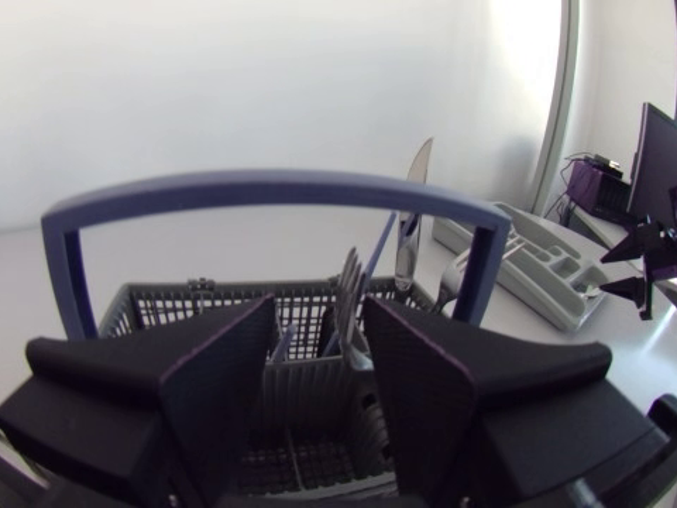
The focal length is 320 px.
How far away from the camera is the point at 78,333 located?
0.333 ft

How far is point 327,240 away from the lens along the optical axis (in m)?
0.55

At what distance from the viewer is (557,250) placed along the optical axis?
54.8cm

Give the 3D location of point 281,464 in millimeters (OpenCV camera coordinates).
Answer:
(-40, 159, 200)

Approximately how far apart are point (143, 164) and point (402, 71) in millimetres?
629

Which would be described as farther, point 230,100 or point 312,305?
point 230,100

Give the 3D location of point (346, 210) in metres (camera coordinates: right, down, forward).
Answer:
(0.017, -0.092, 0.684)

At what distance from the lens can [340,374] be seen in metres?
0.18

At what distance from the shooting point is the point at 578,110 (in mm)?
1386

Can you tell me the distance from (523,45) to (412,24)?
60.8 centimetres

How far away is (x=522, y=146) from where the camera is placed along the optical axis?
44.13 inches

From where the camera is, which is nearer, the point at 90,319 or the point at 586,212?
the point at 90,319

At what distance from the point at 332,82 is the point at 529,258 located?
1.739 feet

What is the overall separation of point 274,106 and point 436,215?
0.56 meters

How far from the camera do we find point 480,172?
1.04 m

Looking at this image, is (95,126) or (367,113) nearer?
(95,126)

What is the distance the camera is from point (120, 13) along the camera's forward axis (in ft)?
1.09

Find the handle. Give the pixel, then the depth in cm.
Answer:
[278, 191], 10.3 cm

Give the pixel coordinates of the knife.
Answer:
(419,164)

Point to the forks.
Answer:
[347, 288]
